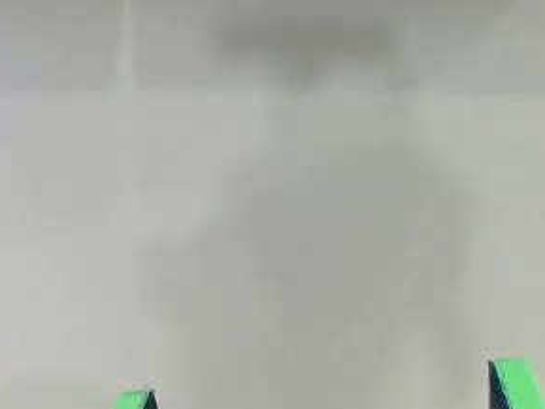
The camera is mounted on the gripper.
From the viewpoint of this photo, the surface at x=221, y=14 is 31.1 cm away.
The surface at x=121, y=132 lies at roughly 32.2 cm from the camera.
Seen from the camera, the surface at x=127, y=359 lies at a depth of 33.9 cm.
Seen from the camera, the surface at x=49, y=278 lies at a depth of 33.5 cm.
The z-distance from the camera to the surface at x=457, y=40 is 30.7 cm.
